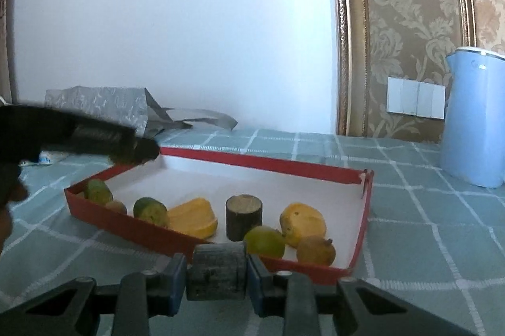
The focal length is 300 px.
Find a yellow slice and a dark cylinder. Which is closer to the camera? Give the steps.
Yellow slice: at (192, 218), depth: about 27.7 cm
Dark cylinder: at (217, 273), depth: about 12.5 cm
Compare the depths: 12.5 < 27.7
Answer: dark cylinder
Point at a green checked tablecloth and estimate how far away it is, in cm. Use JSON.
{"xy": [443, 246], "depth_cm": 23.5}
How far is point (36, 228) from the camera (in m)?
0.31
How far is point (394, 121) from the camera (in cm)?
64.4
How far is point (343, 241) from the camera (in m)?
0.26
